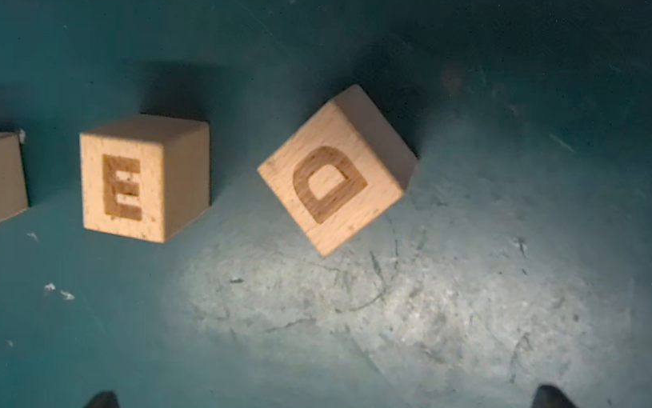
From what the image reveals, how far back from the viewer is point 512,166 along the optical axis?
6.30 inches

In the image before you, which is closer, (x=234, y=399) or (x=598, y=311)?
(x=598, y=311)

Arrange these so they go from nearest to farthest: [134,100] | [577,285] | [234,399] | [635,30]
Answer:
[635,30] → [577,285] → [134,100] → [234,399]

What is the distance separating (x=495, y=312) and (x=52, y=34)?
0.180 metres

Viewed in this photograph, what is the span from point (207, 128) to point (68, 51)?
6.3 cm

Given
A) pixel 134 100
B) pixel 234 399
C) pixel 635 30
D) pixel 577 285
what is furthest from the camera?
pixel 234 399

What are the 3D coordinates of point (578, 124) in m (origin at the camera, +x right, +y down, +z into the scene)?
(0.070, -0.022, 0.152)

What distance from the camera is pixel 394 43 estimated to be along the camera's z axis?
160 millimetres

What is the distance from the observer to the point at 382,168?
140 millimetres

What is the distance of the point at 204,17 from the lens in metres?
0.174

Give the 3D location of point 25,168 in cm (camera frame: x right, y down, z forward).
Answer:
(-12.1, -1.4, 21.2)

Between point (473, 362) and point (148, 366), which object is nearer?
point (473, 362)

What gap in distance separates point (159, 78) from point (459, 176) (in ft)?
0.350

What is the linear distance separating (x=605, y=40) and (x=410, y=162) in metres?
0.061

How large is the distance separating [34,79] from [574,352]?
20.7 centimetres

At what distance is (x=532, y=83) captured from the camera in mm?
152

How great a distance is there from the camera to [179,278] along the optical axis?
0.204m

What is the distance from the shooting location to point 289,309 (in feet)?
0.636

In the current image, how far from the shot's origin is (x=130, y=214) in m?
0.166

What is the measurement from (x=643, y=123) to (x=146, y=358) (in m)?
0.188

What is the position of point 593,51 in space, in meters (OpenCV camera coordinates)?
(0.073, -0.040, 0.146)

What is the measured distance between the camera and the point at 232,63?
176 millimetres

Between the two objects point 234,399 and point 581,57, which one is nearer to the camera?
point 581,57
